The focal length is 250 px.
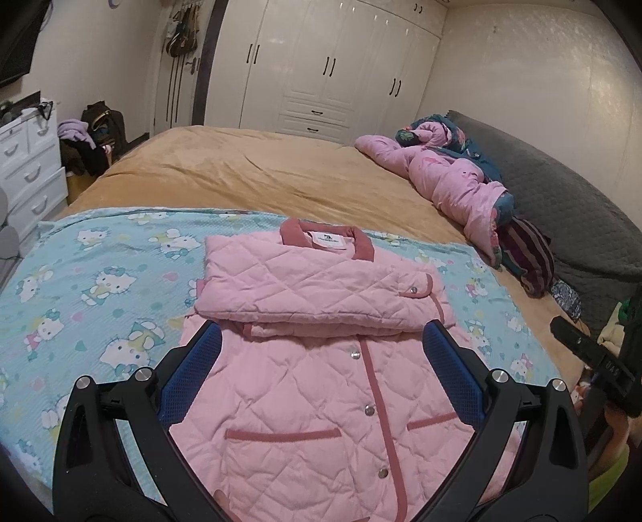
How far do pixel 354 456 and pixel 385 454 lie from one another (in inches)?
1.72

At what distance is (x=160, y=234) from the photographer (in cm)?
49.6

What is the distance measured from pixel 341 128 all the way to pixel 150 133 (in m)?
2.46

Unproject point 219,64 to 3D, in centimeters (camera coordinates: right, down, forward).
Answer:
(-99.9, -189.1, 174.0)

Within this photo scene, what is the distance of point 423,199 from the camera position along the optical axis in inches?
47.28

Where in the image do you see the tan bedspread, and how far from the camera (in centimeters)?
(261, 169), 94.7 centimeters

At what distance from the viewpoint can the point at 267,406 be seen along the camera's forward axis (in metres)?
0.27

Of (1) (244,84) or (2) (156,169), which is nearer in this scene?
(2) (156,169)

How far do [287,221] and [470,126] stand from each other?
1.96 meters

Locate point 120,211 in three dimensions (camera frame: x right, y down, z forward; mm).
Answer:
(-541, -122, 501)

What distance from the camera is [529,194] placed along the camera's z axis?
109.9 cm

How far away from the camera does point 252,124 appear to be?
7.433ft

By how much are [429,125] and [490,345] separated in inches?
58.05

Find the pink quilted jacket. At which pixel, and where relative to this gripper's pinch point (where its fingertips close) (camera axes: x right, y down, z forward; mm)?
(321, 386), offset (2, 148, 184)

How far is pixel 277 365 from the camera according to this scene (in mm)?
323

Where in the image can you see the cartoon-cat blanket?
[100, 281]

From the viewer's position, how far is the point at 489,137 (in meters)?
1.42

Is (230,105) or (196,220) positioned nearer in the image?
(196,220)

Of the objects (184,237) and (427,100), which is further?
(427,100)

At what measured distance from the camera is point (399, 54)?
1.97m
